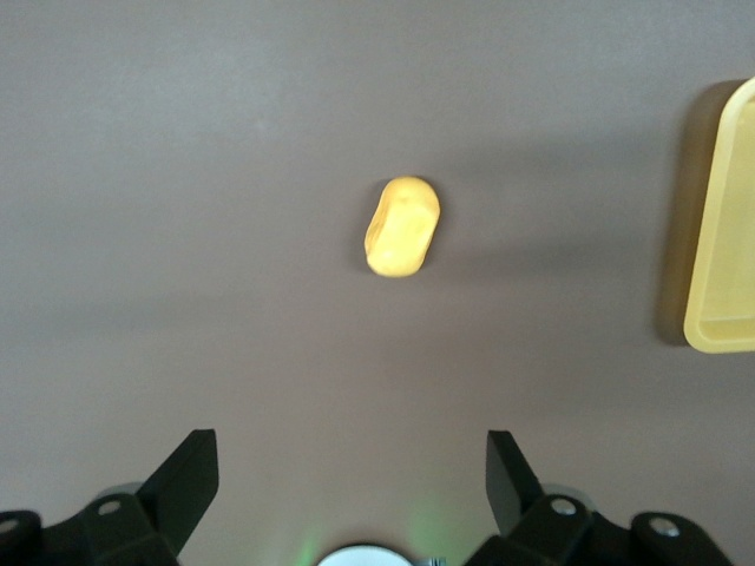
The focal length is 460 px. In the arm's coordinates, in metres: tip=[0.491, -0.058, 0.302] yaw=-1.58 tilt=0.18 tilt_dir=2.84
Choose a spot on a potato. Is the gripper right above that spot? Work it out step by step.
Potato: pixel (401, 225)
Where the gripper would land: (385, 276)
Error right in the image: about 0.017 m
Error up in the image: about 0.048 m
Image right, in the arm's axes = (cos(yaw), sin(yaw)) = (cos(-1.58), sin(-1.58)) = (-0.009, -1.000)
Image up, in the arm's axes = (-sin(yaw), cos(yaw)) = (1.000, -0.009)
Move = error right * image right + error up * image up = 0.017 * (-0.009, -1.000) + 0.048 * (1.000, -0.009) = (0.048, -0.017) m
New position = tip + move = (0.491, -0.058) + (0.048, -0.017) = (0.539, -0.075) m
Distance to move = sqrt(0.048^2 + (-0.017)^2) = 0.051 m
Lined up (within 0.02 m)? 0.051 >= 0.02, so no
